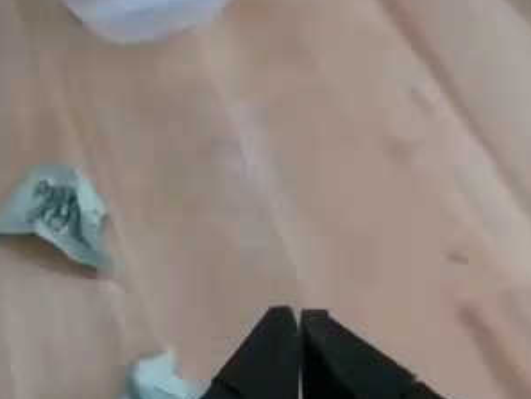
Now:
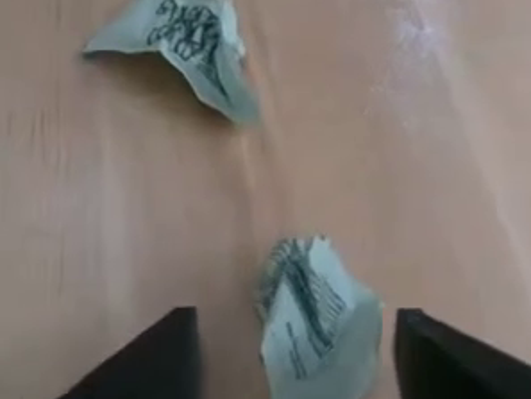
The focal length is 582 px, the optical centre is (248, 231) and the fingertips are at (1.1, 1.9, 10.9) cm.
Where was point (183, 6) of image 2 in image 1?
[53, 186]
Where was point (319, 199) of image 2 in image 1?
[173, 317]
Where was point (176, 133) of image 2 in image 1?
[57, 285]
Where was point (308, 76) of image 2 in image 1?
[156, 218]
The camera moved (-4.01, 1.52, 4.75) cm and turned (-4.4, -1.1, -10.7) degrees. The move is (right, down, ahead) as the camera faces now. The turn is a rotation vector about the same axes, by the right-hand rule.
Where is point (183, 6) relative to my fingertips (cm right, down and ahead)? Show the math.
In image 1: (53, 186)
Lens distortion: small
Corrected for the turn = (53, 186) rotated by (4.4, 1.1, 10.7) degrees = (79, 107)
Parallax in x = 79 − 183 = -104 px
Pixels from centre = 79 − 248 = -169 px
Depth = (focal length × move right − pixels from centre × move ahead) / parallax = (582 × (-4.01) − (-169) × 4.75) / (-104) = (-2333.82 − (-802.75)) / (-104) = -1531.07 / (-104) = 14.7 cm
Right of the camera = (x − centre x) × depth / focal length = (183 − 248) × 14.7 / 582 = -1.6 cm
Down from the camera = (y − centre y) × depth / focal length = (6 − 231) × 14.7 / 582 = -5.7 cm
Offset = (right, down, depth) − fingertips = (-1.6, -5.7, 14.7) − (1.1, 1.9, 10.9) = (-2.7, -7.6, 3.8) cm
Is that point where the fingertips would close? no
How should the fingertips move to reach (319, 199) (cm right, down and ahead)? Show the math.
In image 1: (173, 317)
Lens distortion: small
Corrected for the turn = (173, 317) rotated by (4.4, 1.1, 10.7) degrees = (174, 258)
Parallax in x = 174 − 319 = -145 px
Pixels from centre = 174 − 248 = -74 px
Depth = (focal length × move right − pixels from centre × move ahead) / parallax = (582 × (-4.01) − (-74) × 4.75) / (-145) = (-2333.82 − (-351.5)) / (-145) = -1982.32 / (-145) = 13.7 cm
Right of the camera = (x − centre x) × depth / focal length = (319 − 248) × 13.7 / 582 = 1.7 cm
Down from the camera = (y − centre y) × depth / focal length = (199 − 231) × 13.7 / 582 = -0.8 cm
Offset = (right, down, depth) − fingertips = (1.7, -0.8, 13.7) − (1.1, 1.9, 10.9) = (0.6, -2.7, 2.8) cm
Is that point where the fingertips would close? no
